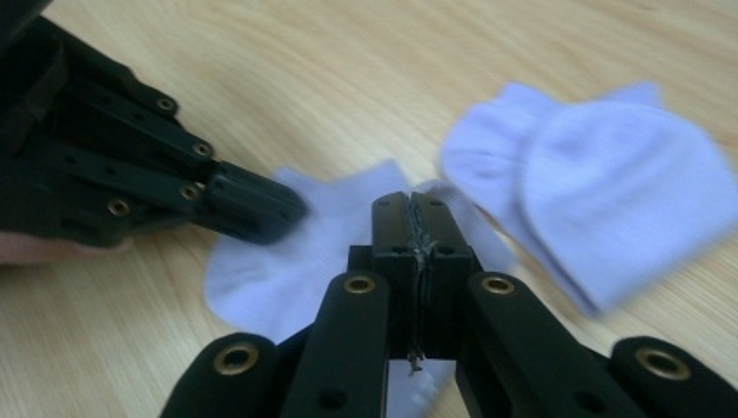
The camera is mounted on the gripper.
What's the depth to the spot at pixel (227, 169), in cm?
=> 14.4 centimetres
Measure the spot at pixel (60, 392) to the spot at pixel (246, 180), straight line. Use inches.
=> 4.5 inches
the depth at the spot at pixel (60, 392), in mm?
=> 150 millimetres
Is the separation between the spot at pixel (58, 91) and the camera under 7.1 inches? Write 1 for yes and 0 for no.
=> 1
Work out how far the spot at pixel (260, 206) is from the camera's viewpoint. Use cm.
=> 14.7 centimetres
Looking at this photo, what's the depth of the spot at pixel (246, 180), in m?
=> 0.146 metres
